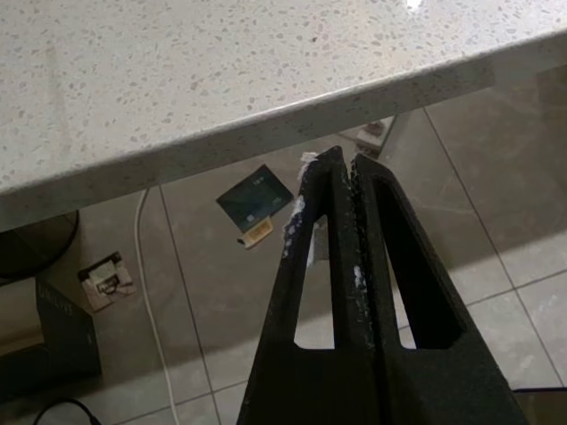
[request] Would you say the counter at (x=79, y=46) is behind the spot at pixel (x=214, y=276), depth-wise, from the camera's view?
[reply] Nope
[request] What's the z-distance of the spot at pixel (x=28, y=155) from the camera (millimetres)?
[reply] 290 millimetres
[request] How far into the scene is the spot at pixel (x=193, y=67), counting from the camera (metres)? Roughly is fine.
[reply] 0.31 metres
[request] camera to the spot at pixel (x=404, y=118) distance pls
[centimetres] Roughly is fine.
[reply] 131 centimetres
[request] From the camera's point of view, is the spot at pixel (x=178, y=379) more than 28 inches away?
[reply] Yep
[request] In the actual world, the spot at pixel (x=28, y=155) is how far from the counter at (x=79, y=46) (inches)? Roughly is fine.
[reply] 3 inches
